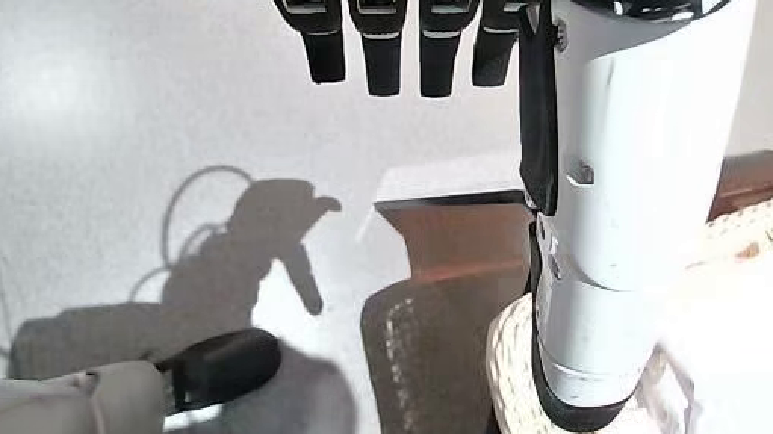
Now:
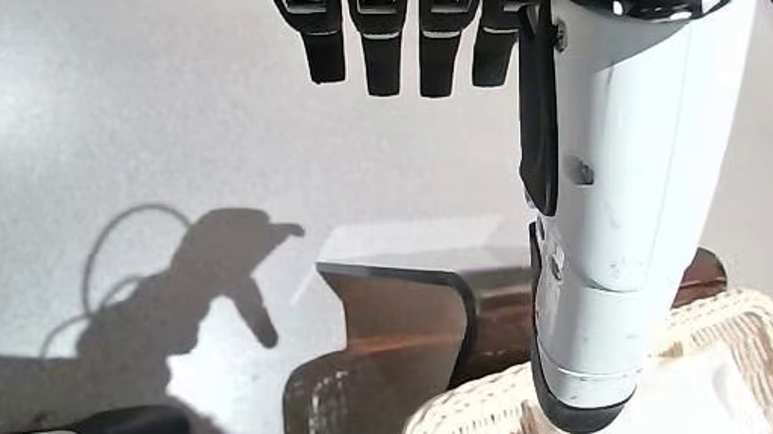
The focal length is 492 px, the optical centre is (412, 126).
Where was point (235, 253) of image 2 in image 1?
[298, 197]
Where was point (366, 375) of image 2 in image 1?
[435, 300]
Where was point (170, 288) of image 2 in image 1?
[243, 233]
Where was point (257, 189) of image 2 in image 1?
[310, 137]
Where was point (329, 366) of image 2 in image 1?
[398, 294]
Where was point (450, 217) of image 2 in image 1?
[500, 148]
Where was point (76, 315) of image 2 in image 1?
[162, 262]
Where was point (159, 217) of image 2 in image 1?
[225, 171]
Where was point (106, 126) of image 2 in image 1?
[162, 86]
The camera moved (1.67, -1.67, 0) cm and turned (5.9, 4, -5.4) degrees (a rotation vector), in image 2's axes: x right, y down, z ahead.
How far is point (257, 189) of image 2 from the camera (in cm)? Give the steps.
Match in image 1: (310, 137)
Lens distortion: small
With the camera's turn undone = (310, 137) rotated by (-5.9, -4, 5.4) degrees = (270, 177)
Disparity in x = 270 - 257 = 13 px
Pixels from centre = 270 - 412 = -142 px
Depth = (focal length · move right - pixels from centre · move ahead) / disparity = (492 · 1.67 - (-142) · 0) / 13 = (821.64 - 0) / 13 = 821.64 / 13 = 63.2 cm
